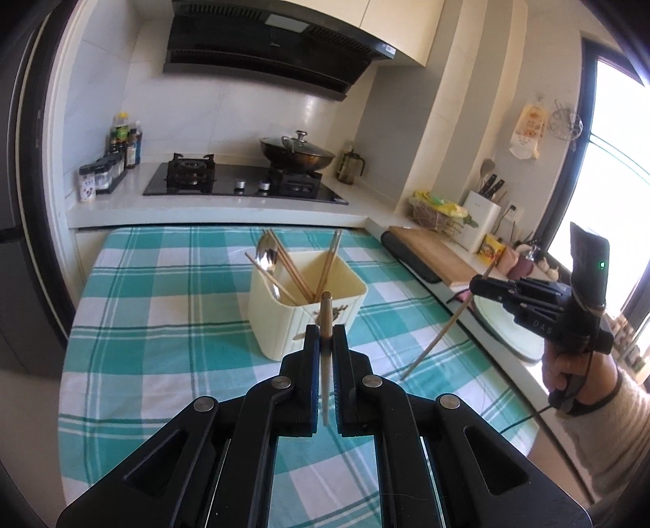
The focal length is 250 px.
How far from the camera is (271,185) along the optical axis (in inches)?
36.27

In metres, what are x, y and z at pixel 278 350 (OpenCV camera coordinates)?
(-0.068, 0.123, 0.363)

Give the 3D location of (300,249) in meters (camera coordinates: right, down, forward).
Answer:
(-0.064, -0.055, 0.698)

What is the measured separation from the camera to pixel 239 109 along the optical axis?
962 millimetres

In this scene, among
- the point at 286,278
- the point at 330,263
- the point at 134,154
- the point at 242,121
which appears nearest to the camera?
the point at 286,278

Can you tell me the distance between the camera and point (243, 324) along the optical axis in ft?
1.396

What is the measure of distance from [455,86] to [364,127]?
1.865 ft

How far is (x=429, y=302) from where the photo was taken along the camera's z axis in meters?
0.651

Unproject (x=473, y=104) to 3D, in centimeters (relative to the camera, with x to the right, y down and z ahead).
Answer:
(69.2, -75.2, 81.1)

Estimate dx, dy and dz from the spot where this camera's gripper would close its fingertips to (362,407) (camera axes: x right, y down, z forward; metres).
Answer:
(0.012, 0.007, -0.064)

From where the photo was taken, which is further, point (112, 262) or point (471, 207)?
point (471, 207)

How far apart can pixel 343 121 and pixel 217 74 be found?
0.731 meters

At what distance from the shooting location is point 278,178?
3.152ft

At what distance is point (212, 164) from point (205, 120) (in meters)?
0.353

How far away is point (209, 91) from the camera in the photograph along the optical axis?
0.838 metres

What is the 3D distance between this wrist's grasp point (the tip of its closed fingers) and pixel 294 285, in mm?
304

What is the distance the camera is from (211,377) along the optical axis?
31.8cm

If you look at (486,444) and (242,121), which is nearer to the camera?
(486,444)

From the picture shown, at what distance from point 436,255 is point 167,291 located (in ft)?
2.421

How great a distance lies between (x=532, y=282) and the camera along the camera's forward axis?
0.221 meters

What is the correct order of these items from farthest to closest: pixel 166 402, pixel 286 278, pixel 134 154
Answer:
pixel 134 154 > pixel 286 278 > pixel 166 402

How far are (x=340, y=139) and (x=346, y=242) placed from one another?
0.796m

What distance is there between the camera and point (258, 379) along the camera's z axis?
34.3 cm

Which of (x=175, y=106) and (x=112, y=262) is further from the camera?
(x=175, y=106)

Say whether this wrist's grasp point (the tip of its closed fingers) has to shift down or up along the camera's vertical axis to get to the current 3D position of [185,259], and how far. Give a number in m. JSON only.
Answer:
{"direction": "up", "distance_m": 0.057}

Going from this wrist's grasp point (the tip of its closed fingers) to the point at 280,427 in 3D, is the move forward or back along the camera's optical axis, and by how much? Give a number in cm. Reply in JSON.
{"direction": "back", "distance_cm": 7.0}

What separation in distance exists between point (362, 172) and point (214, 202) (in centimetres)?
86.0
